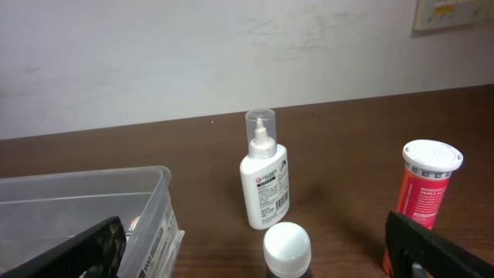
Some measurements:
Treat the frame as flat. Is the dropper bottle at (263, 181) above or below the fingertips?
above
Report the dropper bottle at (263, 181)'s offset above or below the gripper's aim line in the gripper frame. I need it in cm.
8.0 centimeters down
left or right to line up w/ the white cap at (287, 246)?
right
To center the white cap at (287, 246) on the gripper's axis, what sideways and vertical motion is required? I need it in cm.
2.6 centimeters right / 5.1 centimeters down
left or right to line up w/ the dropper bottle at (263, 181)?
right
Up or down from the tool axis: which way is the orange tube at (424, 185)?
down
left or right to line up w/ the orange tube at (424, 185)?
right
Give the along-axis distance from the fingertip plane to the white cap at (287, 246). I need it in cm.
3.8 centimeters
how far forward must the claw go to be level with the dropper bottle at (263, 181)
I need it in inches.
5.8 inches
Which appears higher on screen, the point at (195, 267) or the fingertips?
the fingertips
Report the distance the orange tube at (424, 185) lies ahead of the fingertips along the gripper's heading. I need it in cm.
7.1 centimeters
